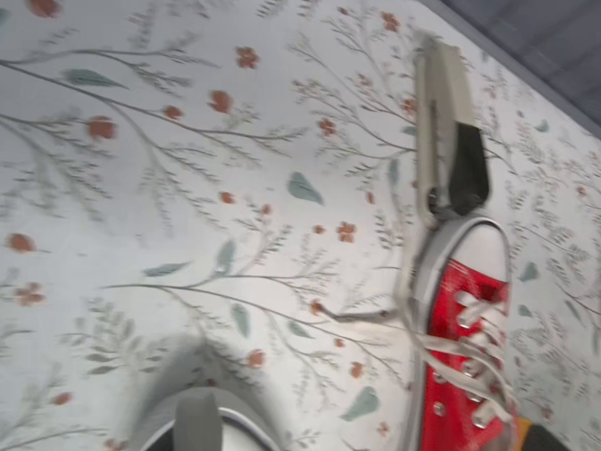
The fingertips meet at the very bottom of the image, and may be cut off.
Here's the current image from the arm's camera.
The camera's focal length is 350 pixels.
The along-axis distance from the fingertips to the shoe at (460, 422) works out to 4in.
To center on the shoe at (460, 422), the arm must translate right.
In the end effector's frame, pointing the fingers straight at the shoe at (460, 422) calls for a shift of 3in to the right and 5in down.
